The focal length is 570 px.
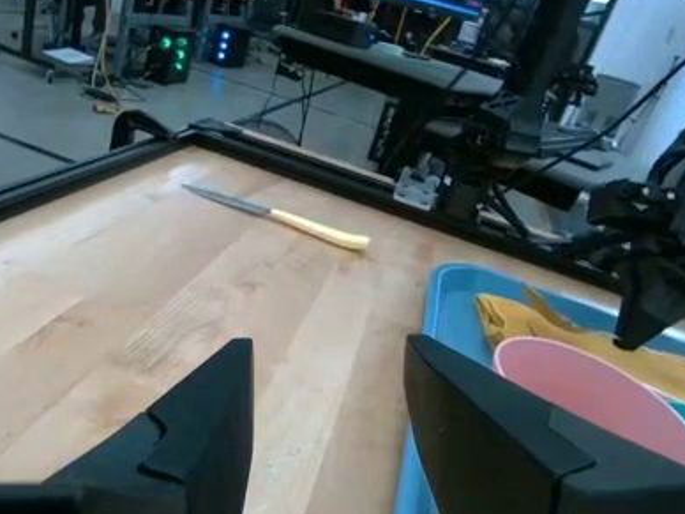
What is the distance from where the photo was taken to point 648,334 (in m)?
0.516

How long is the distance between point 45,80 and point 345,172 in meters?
3.667

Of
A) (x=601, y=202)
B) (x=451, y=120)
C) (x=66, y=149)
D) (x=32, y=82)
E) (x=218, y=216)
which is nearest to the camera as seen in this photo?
(x=601, y=202)

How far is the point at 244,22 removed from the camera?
426.8 centimetres

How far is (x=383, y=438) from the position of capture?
1.168 ft

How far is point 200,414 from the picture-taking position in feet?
0.237

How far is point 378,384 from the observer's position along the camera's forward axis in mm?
407

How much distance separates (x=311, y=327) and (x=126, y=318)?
0.141 m

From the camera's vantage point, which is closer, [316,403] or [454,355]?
[454,355]

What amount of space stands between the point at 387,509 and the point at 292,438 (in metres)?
0.064

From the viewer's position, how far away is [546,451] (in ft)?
0.217

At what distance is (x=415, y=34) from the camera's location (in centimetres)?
139.3

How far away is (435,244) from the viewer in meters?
0.708

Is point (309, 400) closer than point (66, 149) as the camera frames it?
Yes

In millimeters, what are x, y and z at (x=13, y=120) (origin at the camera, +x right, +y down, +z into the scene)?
(-1751, -726, 2838)

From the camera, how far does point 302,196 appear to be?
0.713 metres

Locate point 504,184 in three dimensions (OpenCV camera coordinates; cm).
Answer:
(20.7, -9.4, 77.4)

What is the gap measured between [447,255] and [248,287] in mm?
293

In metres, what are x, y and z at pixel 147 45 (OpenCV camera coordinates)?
(-1.342, -1.459, 3.781)

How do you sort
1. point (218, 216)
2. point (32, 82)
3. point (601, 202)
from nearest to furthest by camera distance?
point (601, 202) < point (218, 216) < point (32, 82)

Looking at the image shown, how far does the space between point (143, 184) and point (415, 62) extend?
87.3 centimetres

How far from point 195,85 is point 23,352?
4.042m
